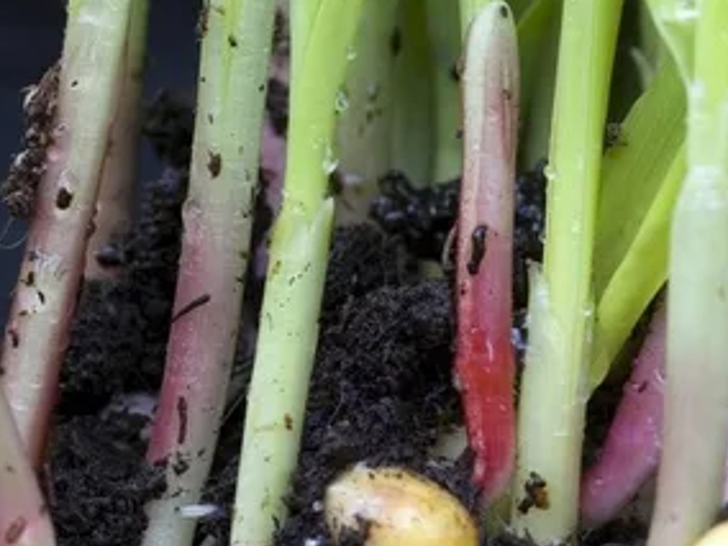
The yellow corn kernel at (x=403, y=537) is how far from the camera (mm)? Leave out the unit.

143

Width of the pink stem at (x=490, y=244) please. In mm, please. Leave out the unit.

3

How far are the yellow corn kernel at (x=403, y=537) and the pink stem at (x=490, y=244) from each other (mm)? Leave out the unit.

18

